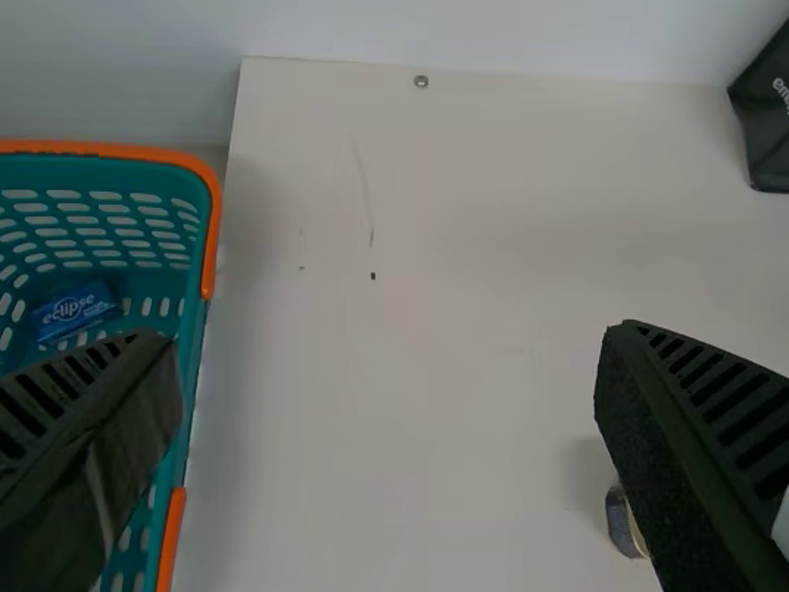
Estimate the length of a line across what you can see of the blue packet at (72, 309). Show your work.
Real size ≈ 4.0 cm
Edges: (65, 293), (81, 330)
Size in the image = √((81 - 65)² + (330 - 293)²) = 40 px
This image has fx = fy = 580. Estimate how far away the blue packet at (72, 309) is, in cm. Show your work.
Distance = focal length × real size / size in the image = 580 × 4.0 / 40 = 58.0 cm
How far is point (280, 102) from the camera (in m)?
0.530
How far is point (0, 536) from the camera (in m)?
0.065
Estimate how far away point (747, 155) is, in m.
0.589
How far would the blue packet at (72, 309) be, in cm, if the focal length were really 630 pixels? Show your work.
Distance = focal length × real size / size in the image = 630 × 4.0 / 40 = 63.0 cm
